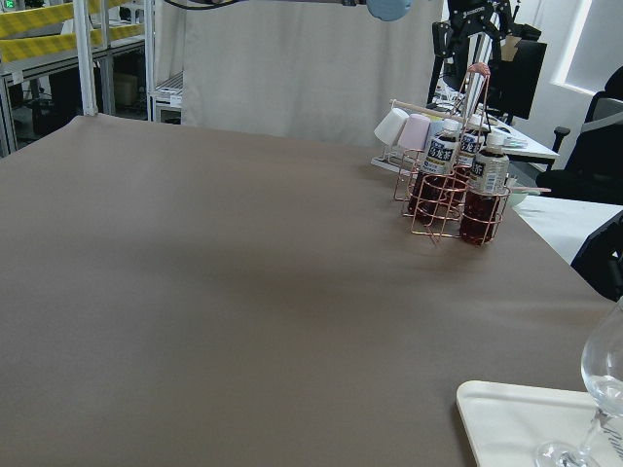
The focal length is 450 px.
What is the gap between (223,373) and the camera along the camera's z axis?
20.33 inches

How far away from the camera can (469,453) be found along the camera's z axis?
46.1 cm

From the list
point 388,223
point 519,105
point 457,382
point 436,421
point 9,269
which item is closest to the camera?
point 436,421

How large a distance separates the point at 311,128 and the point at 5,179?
51.77 inches

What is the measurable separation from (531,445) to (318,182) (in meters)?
0.760

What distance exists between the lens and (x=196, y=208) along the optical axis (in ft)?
2.934

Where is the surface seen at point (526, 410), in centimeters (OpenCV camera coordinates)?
(24.8, 20.7, 52.3)

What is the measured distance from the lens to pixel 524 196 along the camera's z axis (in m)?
1.397

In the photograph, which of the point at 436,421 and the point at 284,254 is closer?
the point at 436,421

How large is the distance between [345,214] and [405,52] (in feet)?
3.996

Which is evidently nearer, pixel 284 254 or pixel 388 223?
pixel 284 254

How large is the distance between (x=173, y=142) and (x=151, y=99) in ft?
2.820

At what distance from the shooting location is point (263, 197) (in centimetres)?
98.5

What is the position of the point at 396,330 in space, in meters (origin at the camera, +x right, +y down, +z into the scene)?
(0.117, 0.137, 0.628)

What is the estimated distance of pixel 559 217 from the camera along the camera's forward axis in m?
1.390

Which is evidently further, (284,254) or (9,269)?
(284,254)

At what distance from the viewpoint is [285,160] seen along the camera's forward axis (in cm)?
124.1

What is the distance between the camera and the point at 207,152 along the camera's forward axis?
1220 mm

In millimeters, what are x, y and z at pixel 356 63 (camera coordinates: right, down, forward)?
(187, -715, 1911)

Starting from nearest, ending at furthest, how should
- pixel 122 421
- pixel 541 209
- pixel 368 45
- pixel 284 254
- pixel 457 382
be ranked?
1. pixel 122 421
2. pixel 457 382
3. pixel 284 254
4. pixel 541 209
5. pixel 368 45

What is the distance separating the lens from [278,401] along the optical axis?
490mm

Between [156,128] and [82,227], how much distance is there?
2.171 ft

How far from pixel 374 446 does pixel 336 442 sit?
0.127 feet
